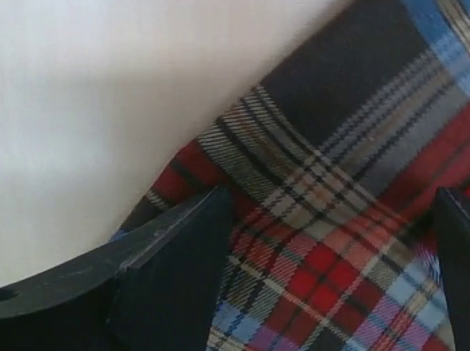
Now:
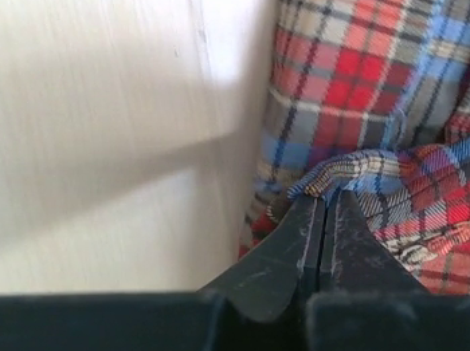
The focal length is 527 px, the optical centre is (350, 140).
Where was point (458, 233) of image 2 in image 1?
out of view
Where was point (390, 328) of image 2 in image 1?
on the gripper
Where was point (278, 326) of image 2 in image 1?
on the gripper
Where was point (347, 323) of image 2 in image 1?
on the gripper
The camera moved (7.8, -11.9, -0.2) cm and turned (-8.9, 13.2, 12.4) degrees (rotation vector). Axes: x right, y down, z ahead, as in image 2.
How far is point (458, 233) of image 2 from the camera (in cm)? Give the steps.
Match in image 1: out of view, so can't triangulate
Estimated depth ≈ 17.1 cm
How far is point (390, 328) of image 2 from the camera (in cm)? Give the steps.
Match in image 1: it moves with the camera, so can't triangulate
Estimated depth ≈ 3.2 cm
